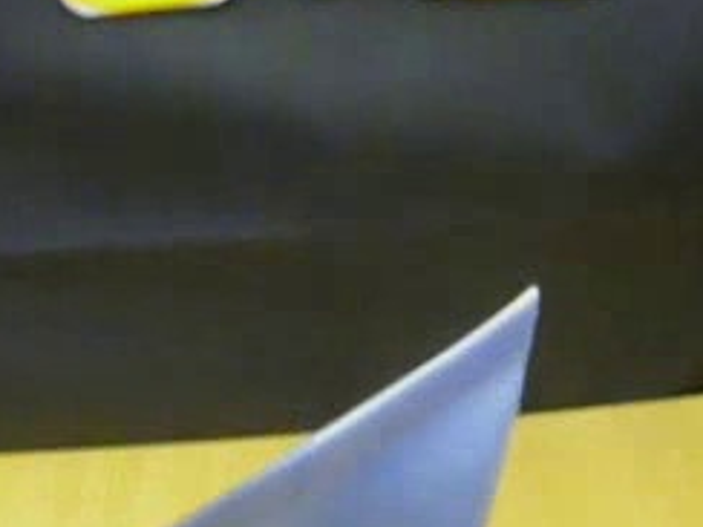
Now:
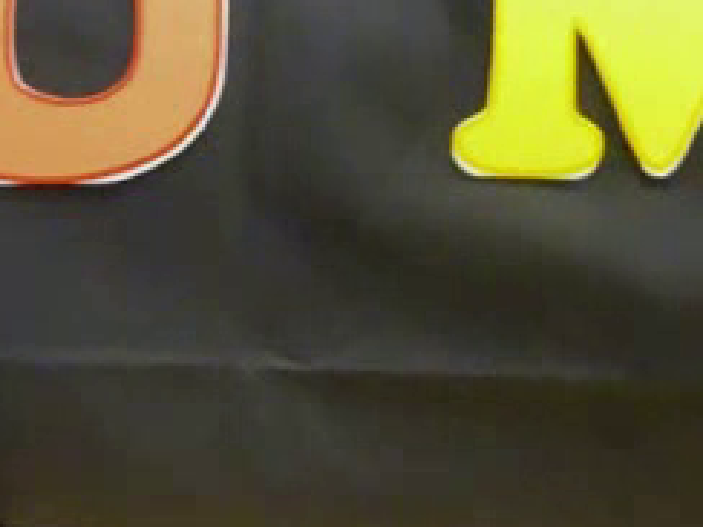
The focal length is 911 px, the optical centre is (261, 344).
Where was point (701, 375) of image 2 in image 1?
[415, 223]
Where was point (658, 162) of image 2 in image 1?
out of view
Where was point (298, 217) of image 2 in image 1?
out of view
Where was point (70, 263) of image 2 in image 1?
out of view
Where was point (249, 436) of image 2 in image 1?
out of view
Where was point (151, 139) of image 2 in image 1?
out of view
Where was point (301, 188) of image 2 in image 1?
out of view
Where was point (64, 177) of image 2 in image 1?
out of view
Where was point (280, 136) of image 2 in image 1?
out of view
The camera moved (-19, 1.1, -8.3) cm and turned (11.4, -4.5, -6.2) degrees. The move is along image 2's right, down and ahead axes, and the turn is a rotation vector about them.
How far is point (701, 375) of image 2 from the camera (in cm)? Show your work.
Match in image 1: (415, 223)
Lens distortion: too large to triangulate
Depth by eye: about 63.0 cm
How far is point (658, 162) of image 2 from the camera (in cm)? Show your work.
Match in image 1: out of view, so can't triangulate
Depth by eye: about 59.1 cm
